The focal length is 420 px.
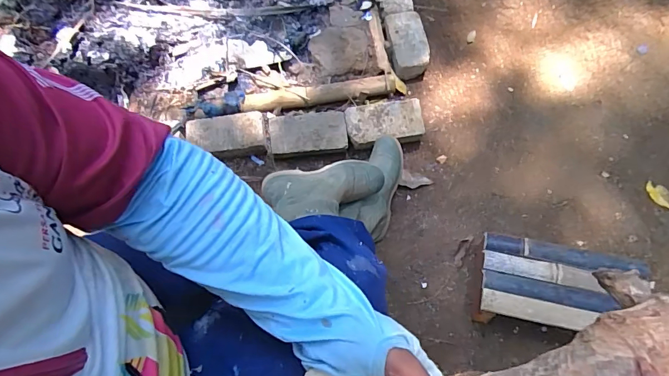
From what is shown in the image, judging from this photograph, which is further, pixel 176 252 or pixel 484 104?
pixel 484 104

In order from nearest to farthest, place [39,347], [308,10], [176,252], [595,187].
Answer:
1. [39,347]
2. [176,252]
3. [595,187]
4. [308,10]

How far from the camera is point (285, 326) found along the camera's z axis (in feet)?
1.174

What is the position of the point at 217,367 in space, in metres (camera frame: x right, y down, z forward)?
(-0.112, 0.172, 0.402)

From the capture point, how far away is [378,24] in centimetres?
133.3

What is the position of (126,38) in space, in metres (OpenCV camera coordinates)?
(-0.704, -0.508, 1.415)

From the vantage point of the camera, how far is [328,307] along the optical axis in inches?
13.32

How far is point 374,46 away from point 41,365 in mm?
1218

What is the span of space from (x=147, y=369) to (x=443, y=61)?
129.2 centimetres

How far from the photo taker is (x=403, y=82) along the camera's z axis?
4.259 feet

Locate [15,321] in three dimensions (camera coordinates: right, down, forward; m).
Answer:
(-0.169, 0.071, 0.221)

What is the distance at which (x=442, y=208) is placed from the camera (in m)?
1.135

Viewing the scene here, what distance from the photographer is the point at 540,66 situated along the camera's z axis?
1.332 m

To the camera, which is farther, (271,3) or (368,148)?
(271,3)

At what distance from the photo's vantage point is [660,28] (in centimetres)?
134.9

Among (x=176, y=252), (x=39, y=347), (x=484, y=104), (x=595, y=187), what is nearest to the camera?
(x=39, y=347)

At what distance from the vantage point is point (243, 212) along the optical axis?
1.187 feet

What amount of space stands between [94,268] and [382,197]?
73.6 cm

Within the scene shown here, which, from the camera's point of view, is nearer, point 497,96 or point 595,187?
point 595,187

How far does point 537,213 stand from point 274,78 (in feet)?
2.726

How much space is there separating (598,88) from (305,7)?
3.168 feet

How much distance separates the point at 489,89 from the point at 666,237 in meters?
0.610

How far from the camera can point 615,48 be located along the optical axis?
133.7 centimetres
